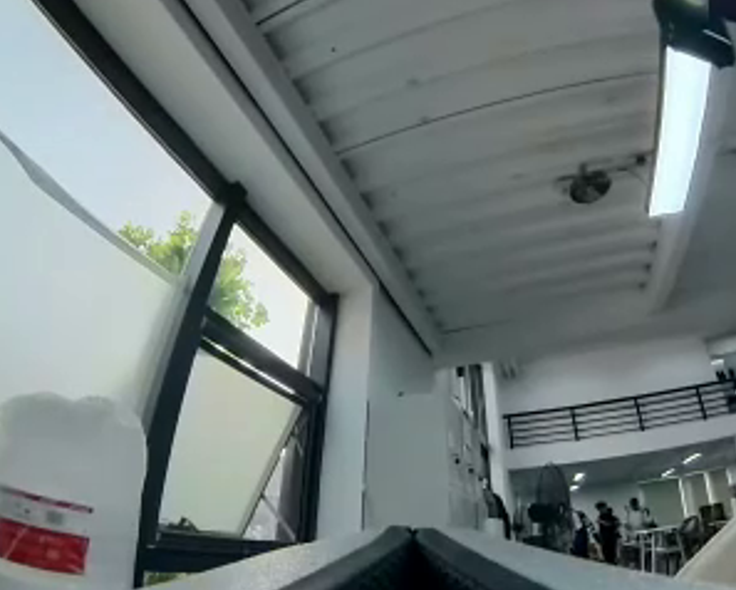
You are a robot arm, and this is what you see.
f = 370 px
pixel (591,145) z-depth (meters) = 1.681
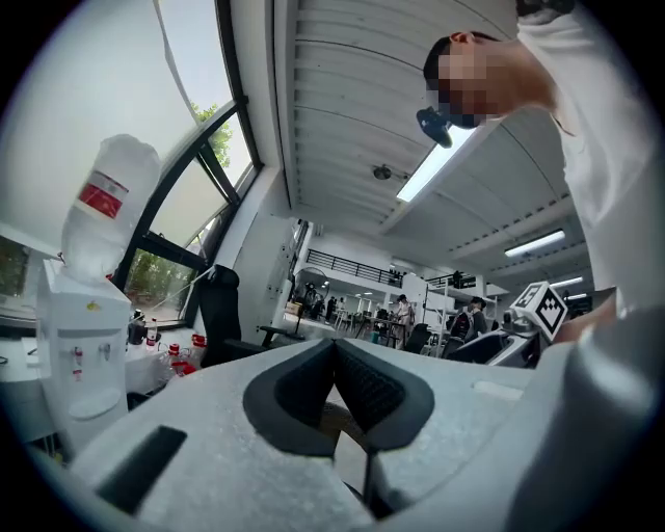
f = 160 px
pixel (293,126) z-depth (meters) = 1.470
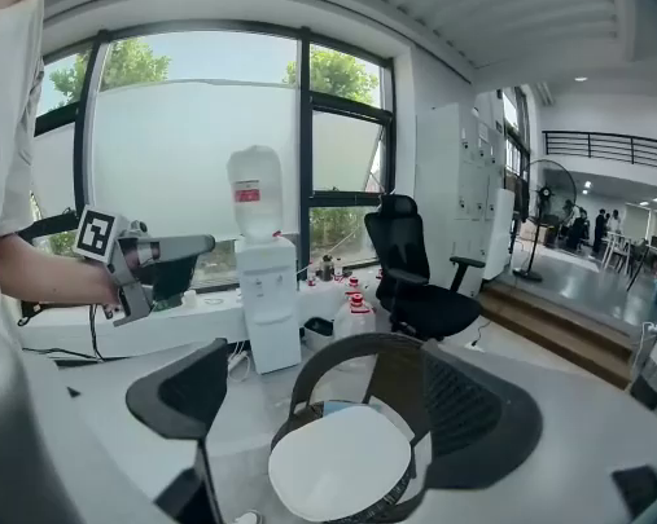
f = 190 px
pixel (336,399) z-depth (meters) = 1.024
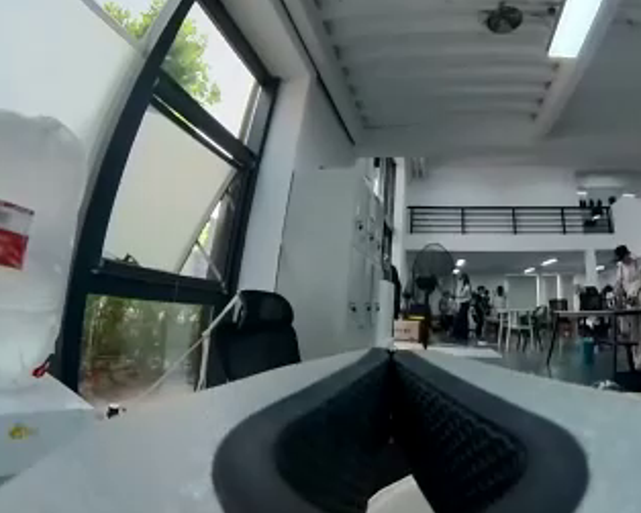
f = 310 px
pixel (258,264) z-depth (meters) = 1.826
